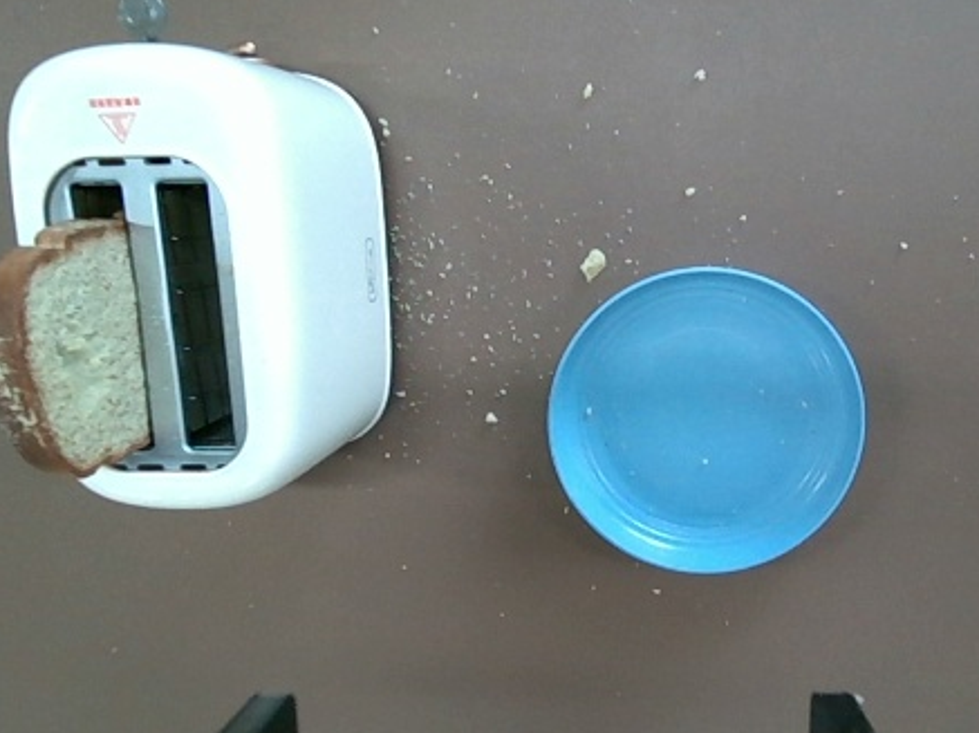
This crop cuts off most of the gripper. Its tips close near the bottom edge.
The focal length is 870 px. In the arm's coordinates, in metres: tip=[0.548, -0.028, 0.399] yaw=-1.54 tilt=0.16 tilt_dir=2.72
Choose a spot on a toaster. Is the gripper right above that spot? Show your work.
Toaster: pixel (238, 166)
Spot straight below the gripper: (640, 335)
Error right in the picture ≈ -0.176 m
Error up in the picture ≈ 0.105 m
Picture right, in the arm's axes = (cos(yaw), sin(yaw)) = (cos(-1.54), sin(-1.54)) = (0.031, -1.000)
Picture up, in the arm's axes = (-sin(yaw), cos(yaw)) = (1.000, 0.031)
Move = error right · picture right + error up · picture up = -0.176 · (0.031, -1.000) + 0.105 · (1.000, 0.031) = (0.100, 0.179) m
Target = tip + move = (0.548, -0.028) + (0.100, 0.179) = (0.648, 0.151) m
Length of the move = √(0.100² + 0.179²) = 0.205 m
Lined up (within 0.02 m)? 0.205 ≥ 0.02, so no
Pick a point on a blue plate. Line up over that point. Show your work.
Blue plate: pixel (706, 395)
Spot straight below the gripper: (640, 335)
Error right in the picture ≈ 0.042 m
Error up in the picture ≈ -0.040 m
Picture right, in the arm's axes = (cos(yaw), sin(yaw)) = (cos(-1.54), sin(-1.54)) = (0.031, -1.000)
Picture up, in the arm's axes = (-sin(yaw), cos(yaw)) = (1.000, 0.031)
Move = error right · picture right + error up · picture up = 0.042 · (0.031, -1.000) + (-0.040) · (1.000, 0.031) = (-0.039, -0.043) m
Target = tip + move = (0.548, -0.028) + (-0.039, -0.043) = (0.509, -0.071) m
Length of the move = √((-0.039)² + (-0.043)²) = 0.058 m
Lined up before the move (within 0.02 m)? 0.058 ≥ 0.02, so no
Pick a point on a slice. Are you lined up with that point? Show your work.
Slice: pixel (59, 297)
Spot straight below the gripper: (640, 335)
Error right in the picture ≈ -0.233 m
Error up in the picture ≈ 0.054 m
Picture right, in the arm's axes = (cos(yaw), sin(yaw)) = (cos(-1.54), sin(-1.54)) = (0.031, -1.000)
Picture up, in the arm's axes = (-sin(yaw), cos(yaw)) = (1.000, 0.031)
Move = error right · picture right + error up · picture up = -0.233 · (0.031, -1.000) + 0.054 · (1.000, 0.031) = (0.047, 0.235) m
Target = tip + move = (0.548, -0.028) + (0.047, 0.235) = (0.595, 0.207) m
Length of the move = √(0.047² + 0.235²) = 0.240 m
Lined up (within 0.02 m)? 0.240 ≥ 0.02, so no
